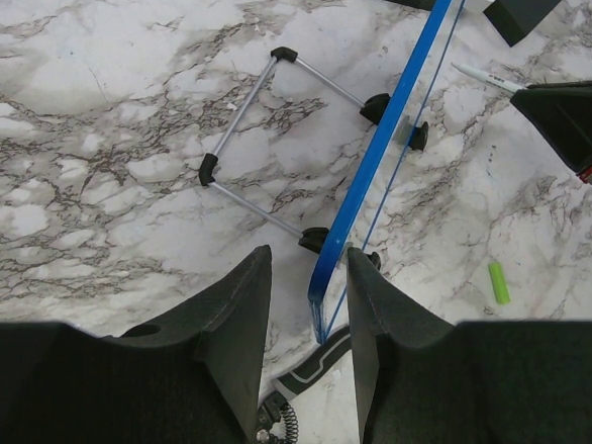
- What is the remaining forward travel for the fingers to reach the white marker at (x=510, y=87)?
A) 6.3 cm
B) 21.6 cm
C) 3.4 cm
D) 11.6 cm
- B) 21.6 cm
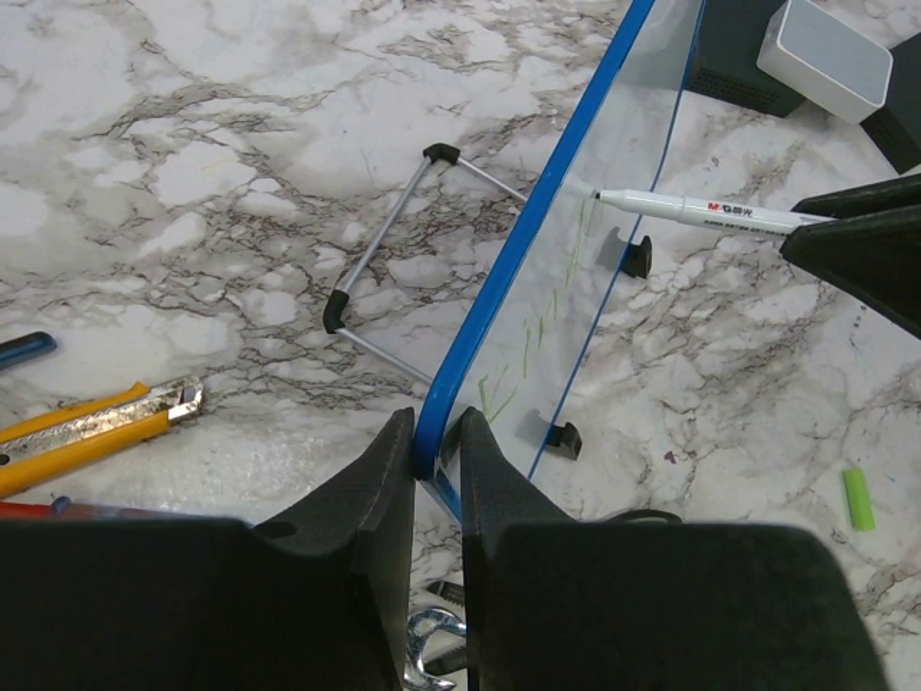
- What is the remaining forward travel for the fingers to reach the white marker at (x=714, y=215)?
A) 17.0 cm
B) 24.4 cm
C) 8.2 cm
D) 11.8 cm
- C) 8.2 cm
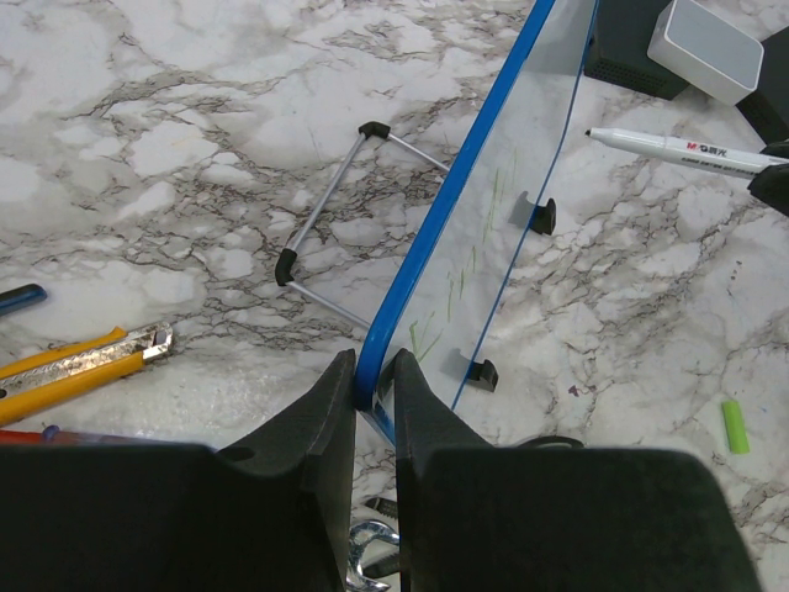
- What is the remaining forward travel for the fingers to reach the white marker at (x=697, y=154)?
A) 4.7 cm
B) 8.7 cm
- B) 8.7 cm
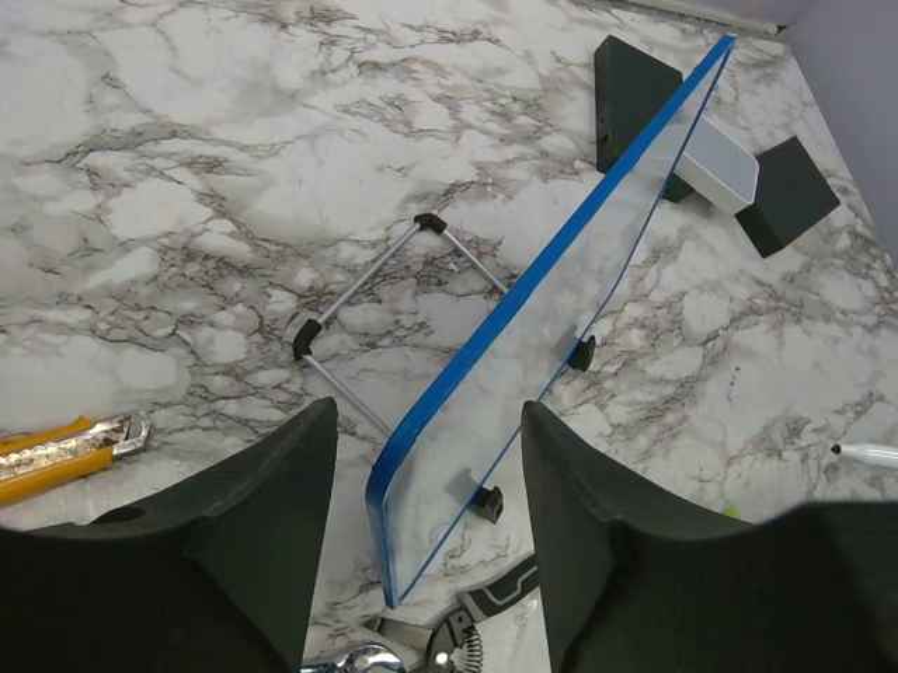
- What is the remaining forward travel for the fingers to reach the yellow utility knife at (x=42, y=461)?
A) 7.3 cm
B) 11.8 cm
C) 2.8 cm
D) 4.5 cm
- D) 4.5 cm
